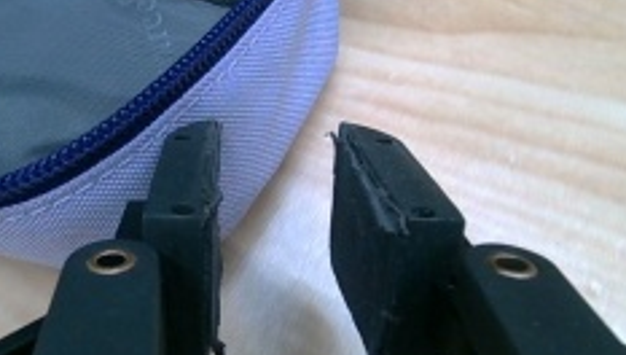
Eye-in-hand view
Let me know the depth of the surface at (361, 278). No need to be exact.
86 millimeters, roughly.
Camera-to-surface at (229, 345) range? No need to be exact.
Around 118 millimeters.
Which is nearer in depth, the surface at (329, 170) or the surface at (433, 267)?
The surface at (433, 267) sits closer.
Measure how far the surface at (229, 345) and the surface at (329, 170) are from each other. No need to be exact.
My estimate is 47 millimeters.
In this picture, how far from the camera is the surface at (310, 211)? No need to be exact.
135 millimeters, roughly.
